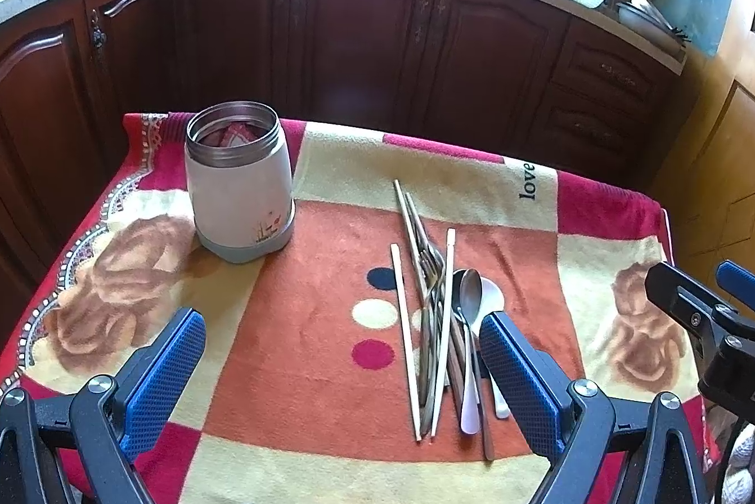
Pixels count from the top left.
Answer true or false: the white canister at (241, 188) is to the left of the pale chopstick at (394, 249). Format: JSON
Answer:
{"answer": "true"}
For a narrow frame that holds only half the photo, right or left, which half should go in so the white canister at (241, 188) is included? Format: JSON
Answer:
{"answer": "left"}
